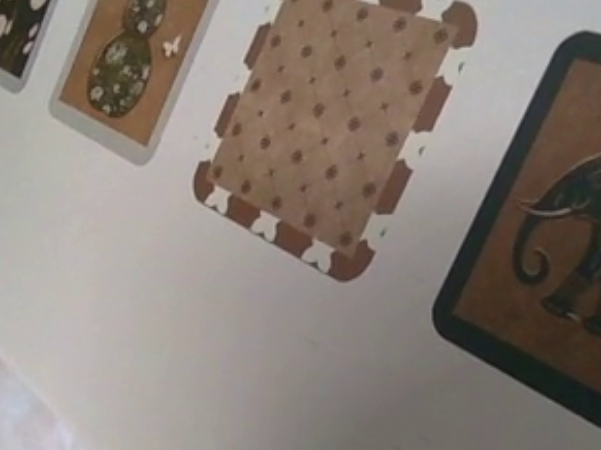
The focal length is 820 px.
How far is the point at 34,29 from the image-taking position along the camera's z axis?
177mm

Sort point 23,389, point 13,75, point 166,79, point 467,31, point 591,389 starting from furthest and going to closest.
point 23,389, point 13,75, point 166,79, point 467,31, point 591,389

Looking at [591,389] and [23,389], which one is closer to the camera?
[591,389]

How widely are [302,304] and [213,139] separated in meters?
0.034

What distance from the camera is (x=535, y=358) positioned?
8.8 centimetres

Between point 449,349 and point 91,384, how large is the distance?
2.69 inches

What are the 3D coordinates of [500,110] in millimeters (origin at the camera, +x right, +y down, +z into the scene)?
(24, -14, 99)

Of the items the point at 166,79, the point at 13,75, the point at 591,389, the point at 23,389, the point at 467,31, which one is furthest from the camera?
the point at 23,389

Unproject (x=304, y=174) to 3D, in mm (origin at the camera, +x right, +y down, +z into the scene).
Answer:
(1, -7, 117)

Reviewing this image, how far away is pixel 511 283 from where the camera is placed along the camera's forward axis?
0.092 metres

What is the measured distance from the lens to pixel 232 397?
115 millimetres

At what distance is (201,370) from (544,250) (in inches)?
2.17

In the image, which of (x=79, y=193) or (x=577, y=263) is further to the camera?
(x=79, y=193)

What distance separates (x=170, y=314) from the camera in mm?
128

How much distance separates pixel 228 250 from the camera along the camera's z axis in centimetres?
12.3

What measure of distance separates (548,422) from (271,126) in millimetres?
61

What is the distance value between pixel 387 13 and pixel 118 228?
0.059 metres

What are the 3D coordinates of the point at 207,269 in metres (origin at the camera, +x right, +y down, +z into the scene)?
(-0.014, 0.007, 0.125)

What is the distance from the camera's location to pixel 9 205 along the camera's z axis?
0.168 metres

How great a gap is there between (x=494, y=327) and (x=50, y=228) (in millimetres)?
95

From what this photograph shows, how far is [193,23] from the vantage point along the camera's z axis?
0.466ft

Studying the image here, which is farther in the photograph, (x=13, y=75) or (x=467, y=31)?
(x=13, y=75)

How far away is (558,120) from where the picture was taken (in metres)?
0.093
